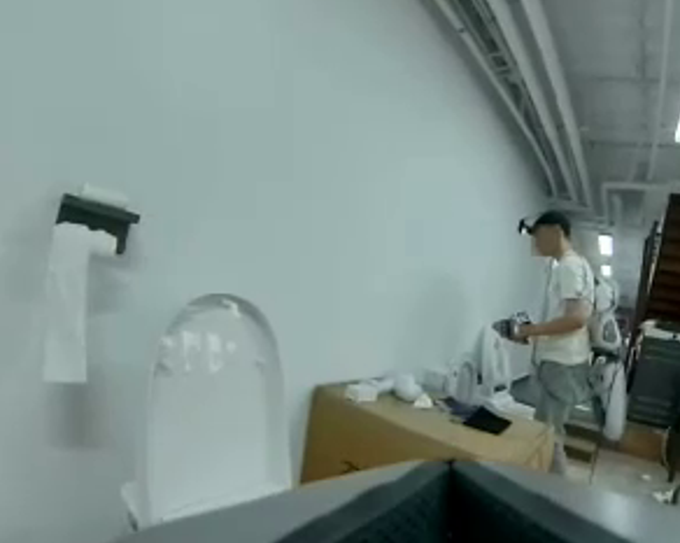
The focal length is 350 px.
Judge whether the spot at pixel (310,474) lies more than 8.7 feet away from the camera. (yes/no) no
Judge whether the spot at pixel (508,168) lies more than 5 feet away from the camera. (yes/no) yes
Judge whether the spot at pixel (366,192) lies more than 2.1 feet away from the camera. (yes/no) yes
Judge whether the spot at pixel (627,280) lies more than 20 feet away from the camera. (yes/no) no
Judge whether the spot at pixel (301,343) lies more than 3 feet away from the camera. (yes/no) yes
